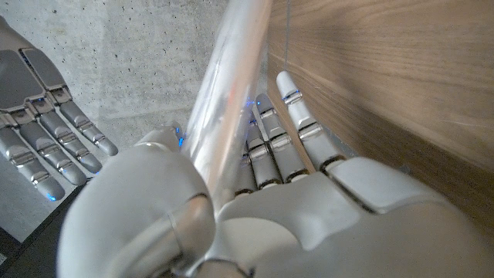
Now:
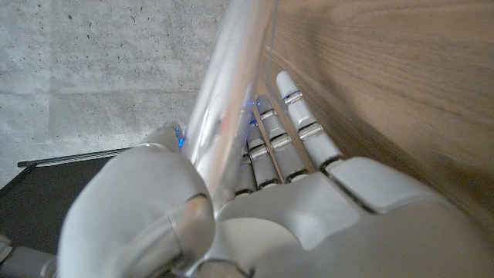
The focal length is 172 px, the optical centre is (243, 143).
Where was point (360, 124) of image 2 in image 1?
[375, 111]
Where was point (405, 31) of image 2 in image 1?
[404, 25]
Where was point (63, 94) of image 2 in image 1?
[108, 119]
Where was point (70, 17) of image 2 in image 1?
[116, 56]
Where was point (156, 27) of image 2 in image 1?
[183, 55]
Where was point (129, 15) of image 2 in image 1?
[161, 48]
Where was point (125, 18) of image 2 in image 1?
[158, 51]
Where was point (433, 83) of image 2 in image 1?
[434, 63]
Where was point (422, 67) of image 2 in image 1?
[423, 52]
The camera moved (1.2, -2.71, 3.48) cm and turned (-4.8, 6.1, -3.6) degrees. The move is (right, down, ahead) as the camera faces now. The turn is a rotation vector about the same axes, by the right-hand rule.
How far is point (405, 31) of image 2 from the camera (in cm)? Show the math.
Same point in image 1: (404, 25)
Lens distortion: small, but non-square pixels can throw off triangulation
Depth ≈ 15.4 cm
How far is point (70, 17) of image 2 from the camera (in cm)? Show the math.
Same point in image 1: (116, 56)
Lens distortion: small, but non-square pixels can throw off triangulation
Depth ≈ 52.8 cm
